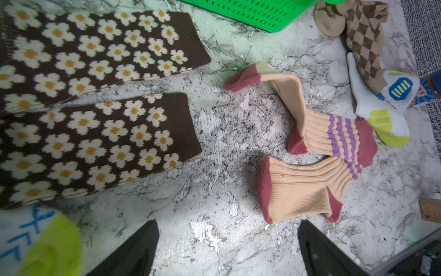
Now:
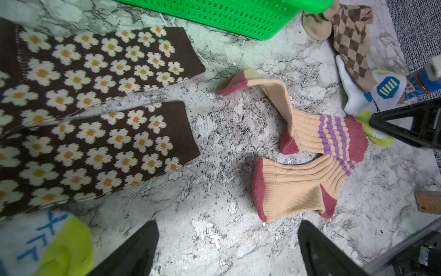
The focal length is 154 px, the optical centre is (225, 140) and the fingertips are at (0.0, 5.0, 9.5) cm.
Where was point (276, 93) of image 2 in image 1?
[289, 89]
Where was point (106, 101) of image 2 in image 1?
[102, 88]
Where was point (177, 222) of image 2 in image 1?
[175, 222]
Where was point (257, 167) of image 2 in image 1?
[264, 166]
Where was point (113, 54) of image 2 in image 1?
[111, 38]
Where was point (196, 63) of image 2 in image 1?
[201, 53]
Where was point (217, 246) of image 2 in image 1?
[216, 250]
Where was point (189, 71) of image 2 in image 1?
[193, 61]
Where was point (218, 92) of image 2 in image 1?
[228, 86]
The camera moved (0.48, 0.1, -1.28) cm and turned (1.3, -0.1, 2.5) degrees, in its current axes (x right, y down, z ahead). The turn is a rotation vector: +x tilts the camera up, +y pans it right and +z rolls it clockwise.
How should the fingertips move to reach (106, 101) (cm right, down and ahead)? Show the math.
Same point in image 1: (102, 88)
Lens distortion: small
With the camera's turn undone = (102, 88) rotated by (-1.3, 0.1, -2.5) degrees = (101, 97)
Disparity in x = 101 - 106 = -5 px, too small to triangulate
Estimated depth ≈ 15.9 cm
Right of the camera ≈ -12.2 cm
Down from the camera ≈ -3.8 cm
From the fingertips = (right, down, depth) - fingertips = (-12.2, -3.8, 15.9) - (0.0, 5.0, 9.5) = (-12.2, -8.8, 6.4) cm
Would the fingertips close on that exact spot? no
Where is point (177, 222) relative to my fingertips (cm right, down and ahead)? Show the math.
Same point in image 1: (175, 222)
Lens distortion: small
With the camera's turn undone = (175, 222) rotated by (-1.3, 0.1, -2.5) degrees = (178, 229)
Disparity in y = 229 - 222 = 7 px, too small to triangulate
Estimated depth ≈ 16.9 cm
Right of the camera ≈ -5.3 cm
Down from the camera ≈ 8.4 cm
From the fingertips = (right, down, depth) - fingertips = (-5.3, 8.4, 16.9) - (0.0, 5.0, 9.5) = (-5.3, 3.4, 7.4) cm
Would the fingertips close on that exact spot? no
